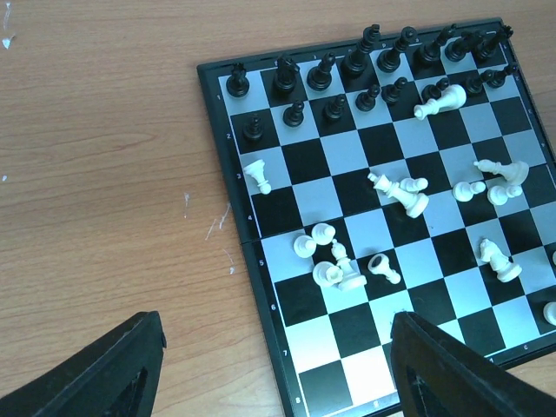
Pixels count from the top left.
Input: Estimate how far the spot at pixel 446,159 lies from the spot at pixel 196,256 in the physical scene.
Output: Approx. 8 in.
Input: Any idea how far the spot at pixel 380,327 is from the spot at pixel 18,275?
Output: Approx. 10 in.
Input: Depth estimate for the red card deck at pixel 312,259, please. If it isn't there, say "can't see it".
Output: can't see it
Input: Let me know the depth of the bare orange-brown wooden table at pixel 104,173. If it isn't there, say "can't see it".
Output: Approx. 10 in.
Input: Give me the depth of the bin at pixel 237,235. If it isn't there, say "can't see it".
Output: can't see it
